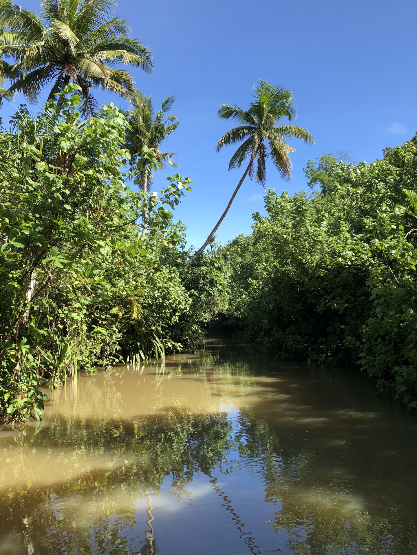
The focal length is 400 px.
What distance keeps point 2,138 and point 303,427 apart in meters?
6.02

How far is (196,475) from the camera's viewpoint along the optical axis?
4.46 meters

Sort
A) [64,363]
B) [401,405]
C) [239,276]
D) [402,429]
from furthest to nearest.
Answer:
1. [239,276]
2. [64,363]
3. [401,405]
4. [402,429]

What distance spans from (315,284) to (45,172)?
27.5 feet

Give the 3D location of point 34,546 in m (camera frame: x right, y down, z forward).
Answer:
(-1.35, 2.09, 3.08)

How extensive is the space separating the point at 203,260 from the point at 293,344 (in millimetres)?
6848

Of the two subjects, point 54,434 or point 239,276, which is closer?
point 54,434

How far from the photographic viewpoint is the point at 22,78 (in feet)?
45.8

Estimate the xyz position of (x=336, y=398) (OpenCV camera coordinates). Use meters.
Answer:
(2.55, 2.41, 7.93)

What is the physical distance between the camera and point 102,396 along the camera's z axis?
8.98m

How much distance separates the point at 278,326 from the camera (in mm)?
16078

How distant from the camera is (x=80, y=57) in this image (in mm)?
13805

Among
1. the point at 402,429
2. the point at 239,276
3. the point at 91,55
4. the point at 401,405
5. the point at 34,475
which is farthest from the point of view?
the point at 239,276

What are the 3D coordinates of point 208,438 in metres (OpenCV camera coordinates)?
(0.00, 2.33, 5.71)

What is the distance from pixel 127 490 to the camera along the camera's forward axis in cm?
406

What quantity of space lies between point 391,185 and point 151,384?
8.85 m

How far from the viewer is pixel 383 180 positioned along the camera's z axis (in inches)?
468

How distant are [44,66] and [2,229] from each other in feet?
38.0

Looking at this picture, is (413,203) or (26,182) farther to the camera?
(413,203)

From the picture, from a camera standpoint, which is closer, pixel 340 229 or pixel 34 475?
pixel 34 475

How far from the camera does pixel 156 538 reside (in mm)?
3162

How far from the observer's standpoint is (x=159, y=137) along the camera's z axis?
21969mm

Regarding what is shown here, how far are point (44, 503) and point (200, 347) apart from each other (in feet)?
56.9
